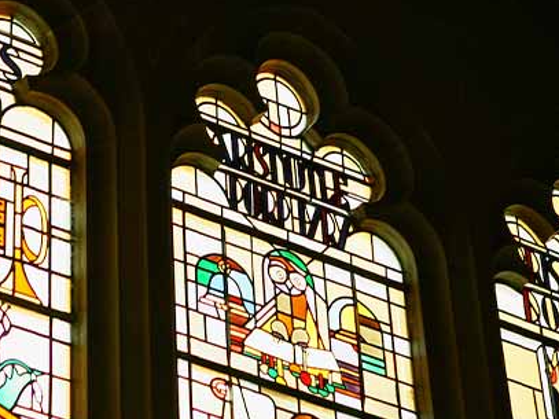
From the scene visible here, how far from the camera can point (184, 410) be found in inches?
359

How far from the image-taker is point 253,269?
979 centimetres

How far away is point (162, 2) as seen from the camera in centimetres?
1021

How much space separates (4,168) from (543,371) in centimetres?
287

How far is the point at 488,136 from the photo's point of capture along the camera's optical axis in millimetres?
11141

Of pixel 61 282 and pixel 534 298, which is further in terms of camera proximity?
pixel 534 298

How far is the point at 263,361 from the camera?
9517 millimetres

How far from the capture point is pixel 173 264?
9382 mm

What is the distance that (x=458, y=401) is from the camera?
32.7 ft

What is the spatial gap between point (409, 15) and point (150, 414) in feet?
10.7

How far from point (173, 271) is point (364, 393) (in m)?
1.07

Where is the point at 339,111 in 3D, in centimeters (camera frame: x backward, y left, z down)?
(-1066, -29, -47)

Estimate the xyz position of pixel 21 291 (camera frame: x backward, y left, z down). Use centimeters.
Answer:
(-899, 104, 33)

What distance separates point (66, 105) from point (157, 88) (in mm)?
459

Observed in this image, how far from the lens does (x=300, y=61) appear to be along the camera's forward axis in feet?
35.3

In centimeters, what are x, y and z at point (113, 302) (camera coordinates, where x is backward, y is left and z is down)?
(-907, 68, 38)

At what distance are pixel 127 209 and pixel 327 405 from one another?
1.21 metres

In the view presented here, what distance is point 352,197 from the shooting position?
1048cm

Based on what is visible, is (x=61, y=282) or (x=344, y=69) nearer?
(x=61, y=282)

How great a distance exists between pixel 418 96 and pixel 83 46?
1944mm
